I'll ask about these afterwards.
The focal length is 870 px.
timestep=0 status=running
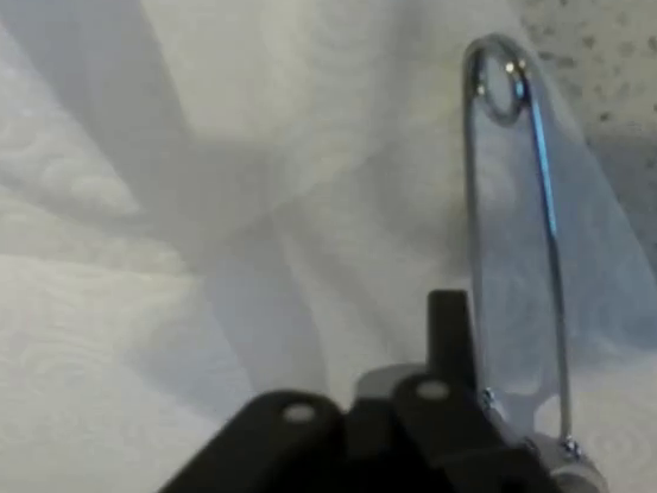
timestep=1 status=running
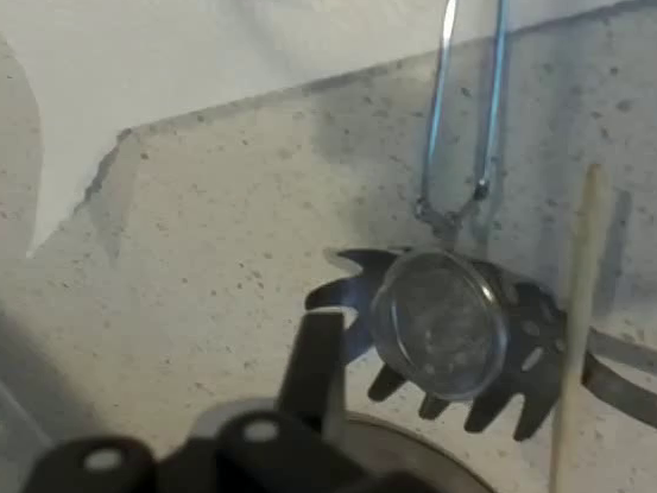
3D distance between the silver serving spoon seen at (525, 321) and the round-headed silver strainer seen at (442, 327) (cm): 2.9
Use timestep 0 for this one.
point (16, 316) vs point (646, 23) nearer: point (646, 23)
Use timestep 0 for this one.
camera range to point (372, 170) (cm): 18.9
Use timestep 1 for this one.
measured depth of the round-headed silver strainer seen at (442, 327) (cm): 29.4
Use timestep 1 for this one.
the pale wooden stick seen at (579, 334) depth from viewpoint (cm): 27.4
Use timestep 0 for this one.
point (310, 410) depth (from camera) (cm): 11.8
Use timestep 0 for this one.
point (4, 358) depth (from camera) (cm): 21.3
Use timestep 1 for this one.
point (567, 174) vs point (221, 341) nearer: point (567, 174)
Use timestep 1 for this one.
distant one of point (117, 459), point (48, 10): point (48, 10)
